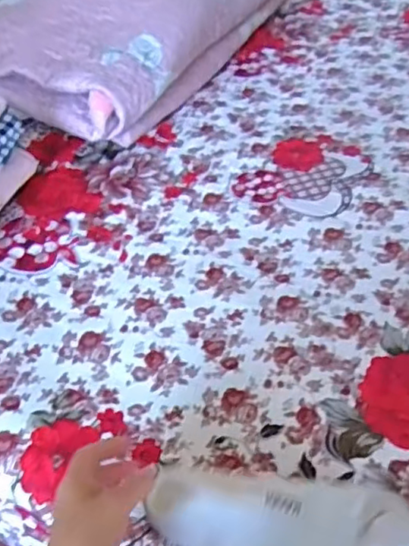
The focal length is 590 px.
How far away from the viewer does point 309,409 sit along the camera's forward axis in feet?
1.88

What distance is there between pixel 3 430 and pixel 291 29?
100.7 centimetres

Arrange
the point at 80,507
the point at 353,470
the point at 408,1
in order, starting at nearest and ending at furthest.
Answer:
1. the point at 80,507
2. the point at 353,470
3. the point at 408,1

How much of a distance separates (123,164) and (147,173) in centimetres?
4.5

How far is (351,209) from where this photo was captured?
0.82 meters

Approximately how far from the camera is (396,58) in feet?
3.79

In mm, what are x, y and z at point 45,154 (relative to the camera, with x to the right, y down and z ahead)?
(-243, -178, 923)

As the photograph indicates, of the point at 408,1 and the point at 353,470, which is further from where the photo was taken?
the point at 408,1

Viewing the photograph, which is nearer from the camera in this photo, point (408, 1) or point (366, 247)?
point (366, 247)

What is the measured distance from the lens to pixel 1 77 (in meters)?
0.94

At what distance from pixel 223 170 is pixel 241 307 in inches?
10.96

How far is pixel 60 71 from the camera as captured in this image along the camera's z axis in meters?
0.92

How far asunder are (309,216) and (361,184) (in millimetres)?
104

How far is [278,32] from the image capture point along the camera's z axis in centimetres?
124.3

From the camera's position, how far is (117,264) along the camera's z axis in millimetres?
736

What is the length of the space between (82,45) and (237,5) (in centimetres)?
31.7

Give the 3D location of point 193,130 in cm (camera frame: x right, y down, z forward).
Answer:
(-1.7, -22.1, 96.5)

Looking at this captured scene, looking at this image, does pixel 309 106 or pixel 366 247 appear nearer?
pixel 366 247

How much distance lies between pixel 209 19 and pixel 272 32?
0.23 metres

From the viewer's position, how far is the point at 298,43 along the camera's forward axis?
1.20m

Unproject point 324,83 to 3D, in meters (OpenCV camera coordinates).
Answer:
(0.210, -0.328, 1.090)

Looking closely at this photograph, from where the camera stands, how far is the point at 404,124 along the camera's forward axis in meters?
0.99

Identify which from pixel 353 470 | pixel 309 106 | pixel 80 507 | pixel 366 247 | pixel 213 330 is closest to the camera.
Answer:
pixel 80 507
